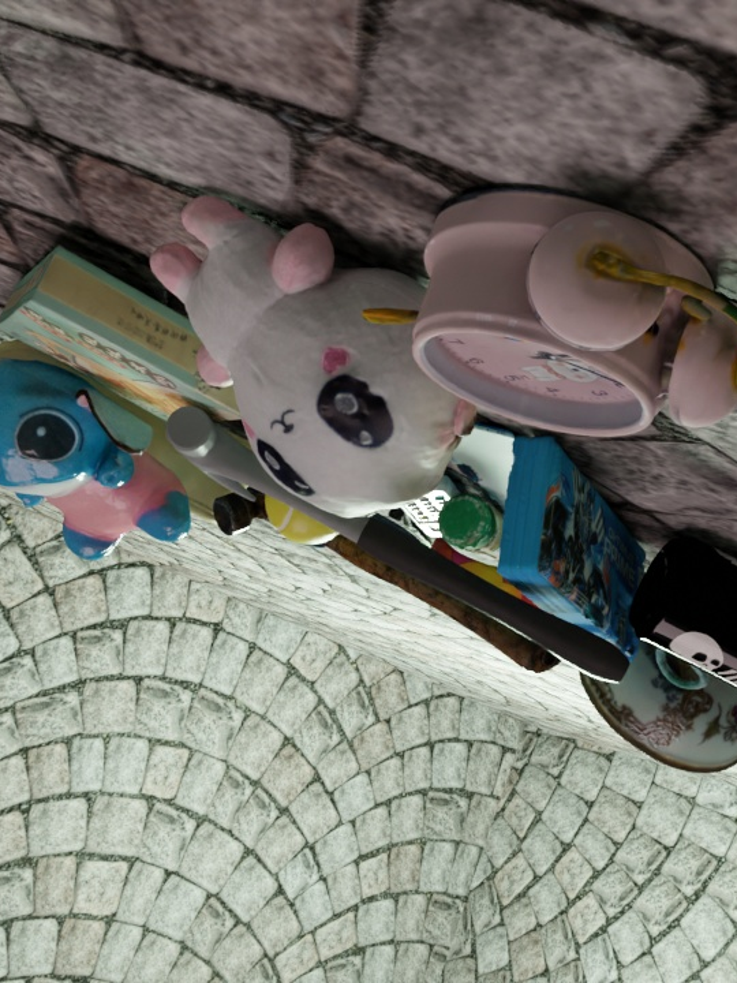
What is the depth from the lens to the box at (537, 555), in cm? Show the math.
Opposite edges: (463, 439), (637, 645)
Physical span across the line of sight ≈ 18.7 cm
Apparent span = √((637 - 463)² + (645 - 439)²) = 270 px
Focal length ≈ 1250 px
Depth = focal length · physical span / apparent span = 1250 · 18.7 / 270 = 86.6 cm
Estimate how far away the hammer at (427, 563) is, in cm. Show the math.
Opposite edges: (167, 420), (622, 679)
Physical span across the line of sight ≈ 32.6 cm
Apparent span = √((622 - 167)² + (679 - 420)²) = 524 px
Depth = focal length · physical span / apparent span = 1250 · 32.6 / 524 = 77.8 cm
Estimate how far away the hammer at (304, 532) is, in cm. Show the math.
Opposite edges: (212, 503), (558, 661)
Physical span across the line of sight ≈ 27.9 cm
Apparent span = √((558 - 212)² + (661 - 503)²) = 380 px
Depth = focal length · physical span / apparent span = 1250 · 27.9 / 380 = 91.8 cm
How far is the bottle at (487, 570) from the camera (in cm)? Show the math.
Opposite edges: (432, 544), (534, 605)
Physical span across the line of sight ≈ 11.6 cm
Apparent span = √((534 - 432)² + (605 - 544)²) = 119 px
Depth = focal length · physical span / apparent span = 1250 · 11.6 / 119 = 121.8 cm
